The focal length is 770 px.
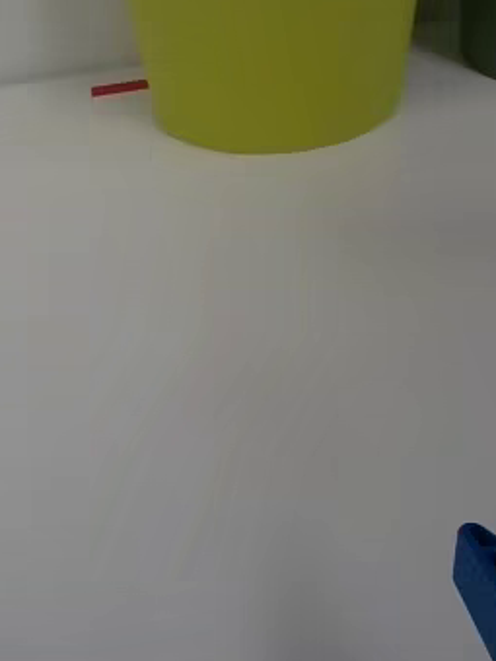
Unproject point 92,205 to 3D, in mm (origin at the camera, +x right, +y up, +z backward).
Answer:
(-85, 69, -412)

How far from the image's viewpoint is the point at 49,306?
1.111 ft

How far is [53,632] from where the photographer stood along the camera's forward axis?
0.212 m

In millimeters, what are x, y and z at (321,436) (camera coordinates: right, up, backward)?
(25, -36, -266)

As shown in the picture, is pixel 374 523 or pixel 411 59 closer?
pixel 374 523

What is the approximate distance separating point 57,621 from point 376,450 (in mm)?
116

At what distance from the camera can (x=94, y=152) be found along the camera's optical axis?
1.525 ft

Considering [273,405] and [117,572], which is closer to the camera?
[117,572]

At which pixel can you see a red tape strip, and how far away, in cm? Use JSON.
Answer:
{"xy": [119, 86], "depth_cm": 54.6}

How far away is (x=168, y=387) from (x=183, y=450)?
0.111 ft

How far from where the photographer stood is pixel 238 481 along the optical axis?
0.252 m

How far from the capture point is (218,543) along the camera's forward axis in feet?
0.766

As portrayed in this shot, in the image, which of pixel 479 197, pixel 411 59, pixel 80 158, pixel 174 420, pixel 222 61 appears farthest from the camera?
pixel 411 59

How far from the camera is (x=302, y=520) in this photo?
0.239 m

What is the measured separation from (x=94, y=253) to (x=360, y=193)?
0.139 metres

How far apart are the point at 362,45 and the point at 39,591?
0.325m

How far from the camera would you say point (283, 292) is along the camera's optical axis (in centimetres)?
33.4

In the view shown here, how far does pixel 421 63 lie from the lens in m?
0.532
